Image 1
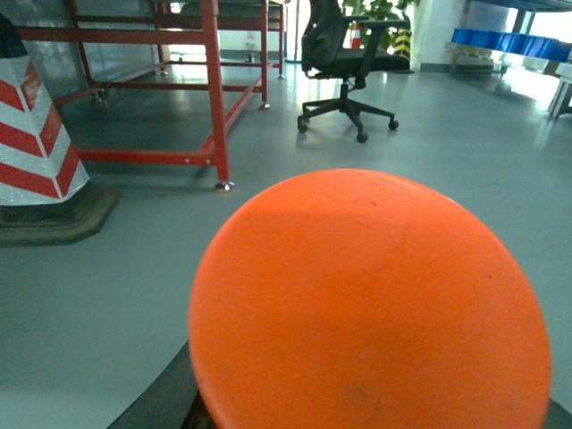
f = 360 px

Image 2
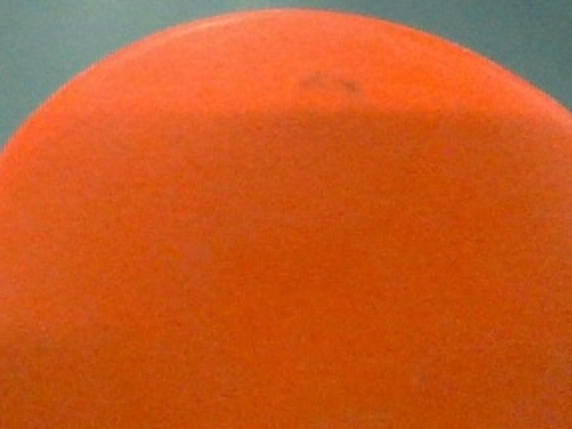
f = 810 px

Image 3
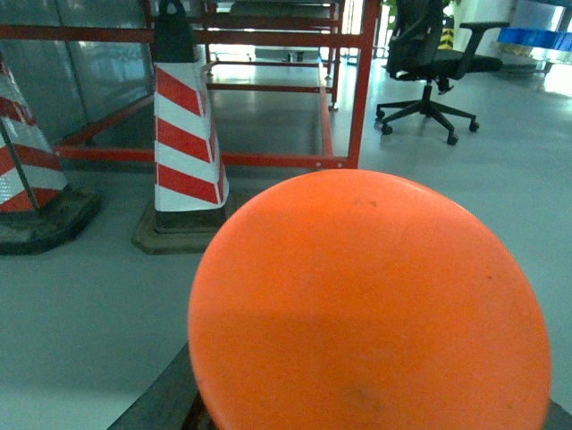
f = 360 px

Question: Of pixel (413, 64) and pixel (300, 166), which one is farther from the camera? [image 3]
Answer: Pixel (413, 64).

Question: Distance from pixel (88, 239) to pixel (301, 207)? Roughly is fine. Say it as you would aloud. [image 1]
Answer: Fifty inches.

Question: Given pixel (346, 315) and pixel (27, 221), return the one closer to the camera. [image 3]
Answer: Pixel (346, 315).

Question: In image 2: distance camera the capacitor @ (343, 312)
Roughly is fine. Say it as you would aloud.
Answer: Three inches.

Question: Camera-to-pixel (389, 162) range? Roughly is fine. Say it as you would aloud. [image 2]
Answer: Three inches.

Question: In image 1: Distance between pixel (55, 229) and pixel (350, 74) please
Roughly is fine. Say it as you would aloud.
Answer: Sixty-four inches.

